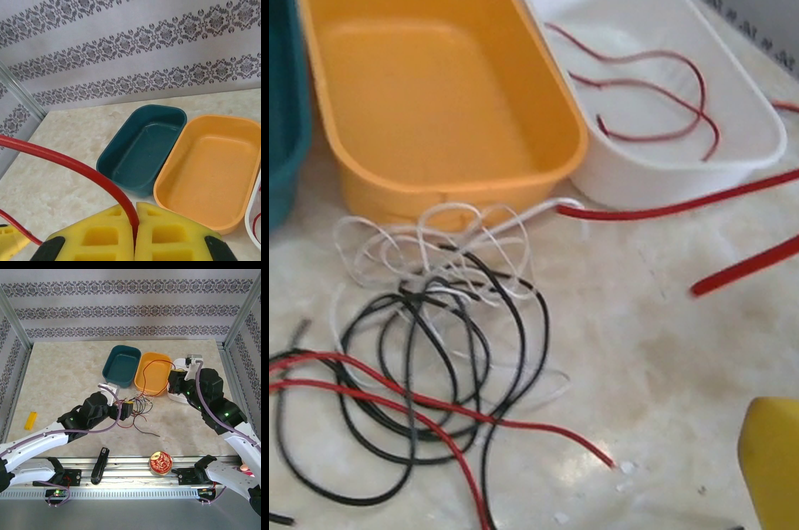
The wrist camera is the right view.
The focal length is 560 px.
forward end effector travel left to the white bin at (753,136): 33.7 centimetres
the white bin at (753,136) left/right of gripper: right
